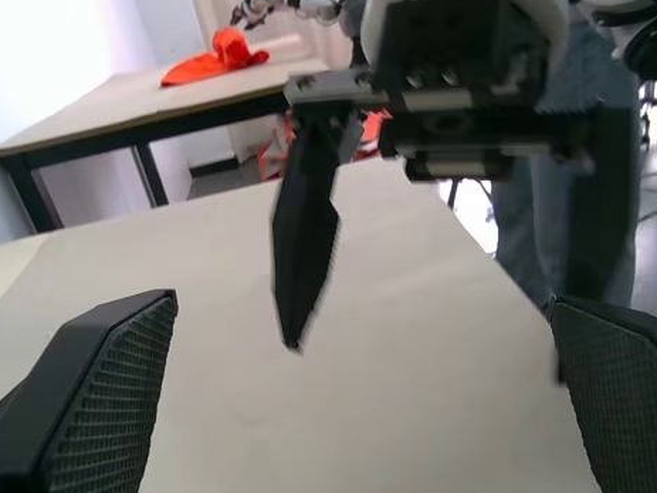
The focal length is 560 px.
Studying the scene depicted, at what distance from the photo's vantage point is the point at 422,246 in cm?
49.3

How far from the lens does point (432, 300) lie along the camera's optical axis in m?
0.401

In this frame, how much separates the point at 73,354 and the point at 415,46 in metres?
0.122

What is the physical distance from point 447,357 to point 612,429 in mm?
261

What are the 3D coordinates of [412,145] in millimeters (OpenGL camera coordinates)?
(27, 33, -185)

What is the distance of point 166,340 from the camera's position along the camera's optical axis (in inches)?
3.86

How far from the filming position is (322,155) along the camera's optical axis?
188mm

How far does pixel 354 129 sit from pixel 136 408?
0.135m

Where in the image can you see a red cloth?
[213, 58]

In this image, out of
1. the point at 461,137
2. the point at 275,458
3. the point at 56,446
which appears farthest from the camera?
the point at 275,458

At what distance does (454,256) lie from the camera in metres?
0.465

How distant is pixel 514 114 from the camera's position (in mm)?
171

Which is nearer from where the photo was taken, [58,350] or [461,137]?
[58,350]

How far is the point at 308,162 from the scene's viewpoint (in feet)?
0.608

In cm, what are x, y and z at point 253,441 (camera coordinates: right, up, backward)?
(-3.9, -10.2, -28.7)

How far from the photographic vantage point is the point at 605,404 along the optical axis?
82mm

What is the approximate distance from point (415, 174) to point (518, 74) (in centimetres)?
4.9

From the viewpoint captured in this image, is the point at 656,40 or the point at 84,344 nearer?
the point at 84,344
